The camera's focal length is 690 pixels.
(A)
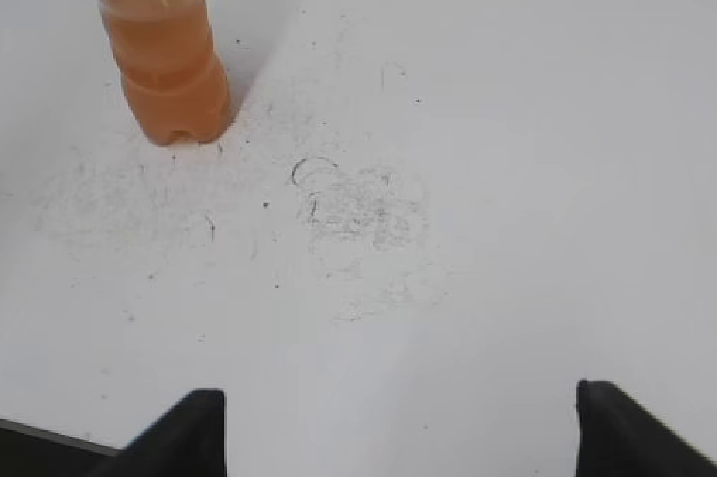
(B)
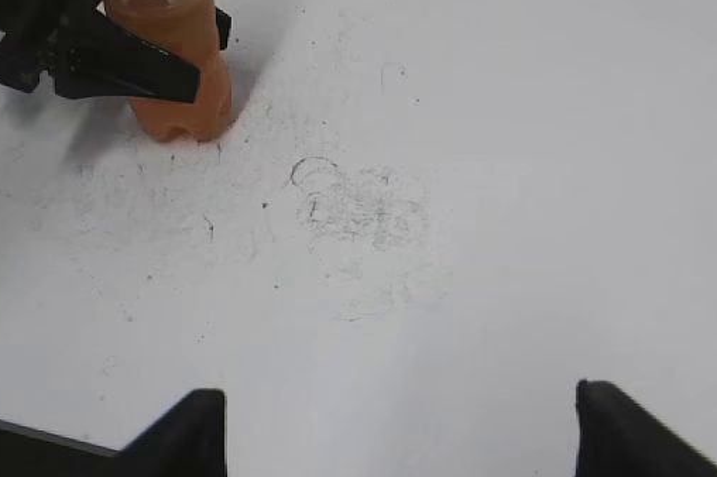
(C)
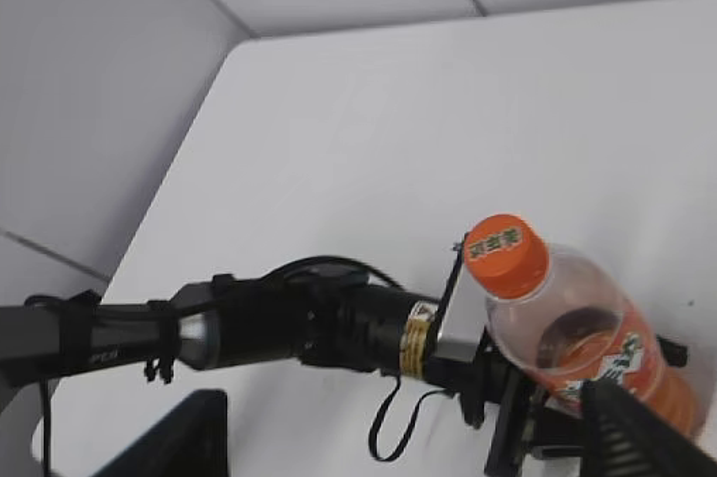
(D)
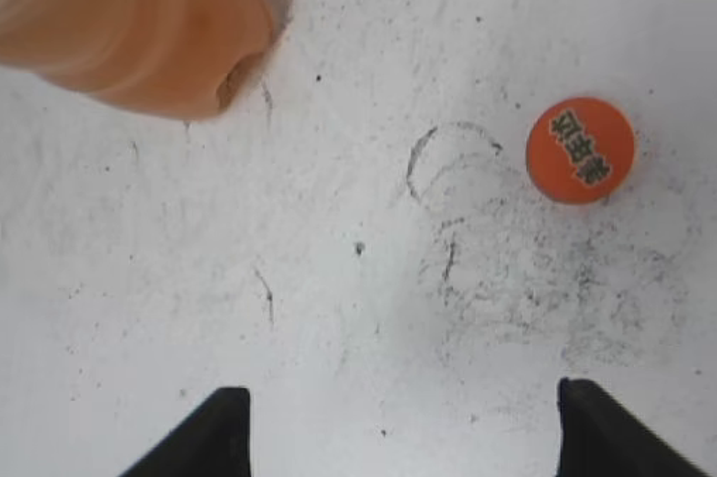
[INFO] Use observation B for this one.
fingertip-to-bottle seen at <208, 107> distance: 34.5 cm.
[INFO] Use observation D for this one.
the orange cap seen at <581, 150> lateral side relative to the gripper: Right.
